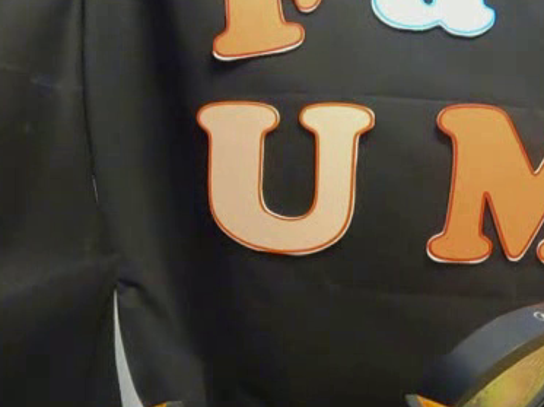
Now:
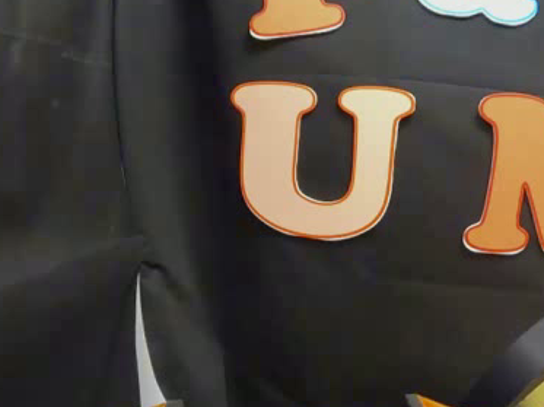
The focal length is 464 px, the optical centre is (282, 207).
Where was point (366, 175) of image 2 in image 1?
[329, 190]
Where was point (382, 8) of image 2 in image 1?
[341, 24]
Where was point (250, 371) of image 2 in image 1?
[228, 382]
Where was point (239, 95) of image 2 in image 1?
[205, 115]
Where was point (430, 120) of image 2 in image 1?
[390, 134]
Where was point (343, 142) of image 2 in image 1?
[306, 158]
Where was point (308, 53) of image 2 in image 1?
[270, 72]
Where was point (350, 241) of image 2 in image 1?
[316, 255]
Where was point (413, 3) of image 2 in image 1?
[371, 19]
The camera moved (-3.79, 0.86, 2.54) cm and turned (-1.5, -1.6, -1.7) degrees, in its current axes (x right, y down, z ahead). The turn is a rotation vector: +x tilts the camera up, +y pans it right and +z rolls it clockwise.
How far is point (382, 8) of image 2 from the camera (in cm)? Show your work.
In image 1: (341, 24)
Lens distortion: too large to triangulate
Depth: about 75.4 cm
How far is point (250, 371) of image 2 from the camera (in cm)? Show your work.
In image 1: (228, 382)
Lens distortion: too large to triangulate
Depth: about 100.1 cm
